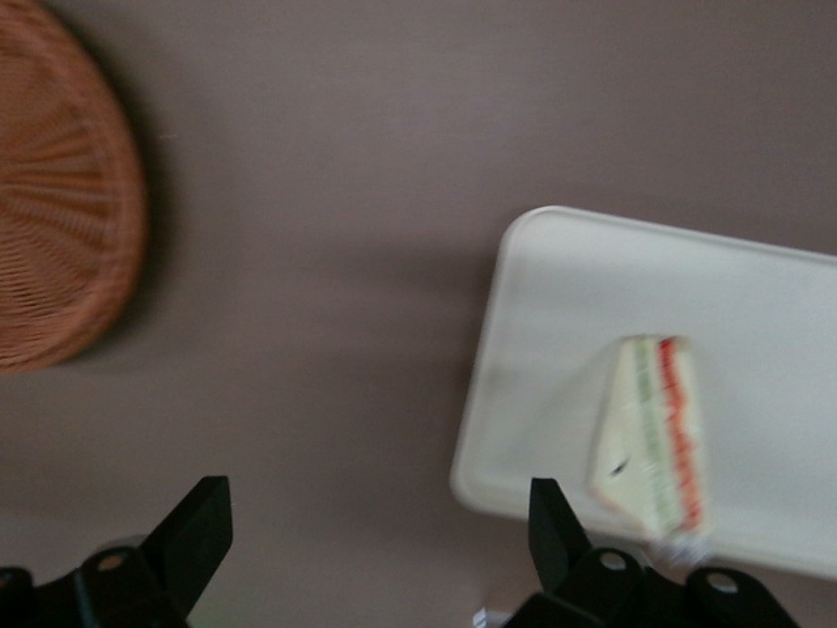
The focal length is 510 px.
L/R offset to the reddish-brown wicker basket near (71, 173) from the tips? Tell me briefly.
Roughly 10.0 in left.

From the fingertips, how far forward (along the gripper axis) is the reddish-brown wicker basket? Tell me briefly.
9.7 in forward.

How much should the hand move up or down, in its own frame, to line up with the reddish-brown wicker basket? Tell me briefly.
About 5.0 in up.

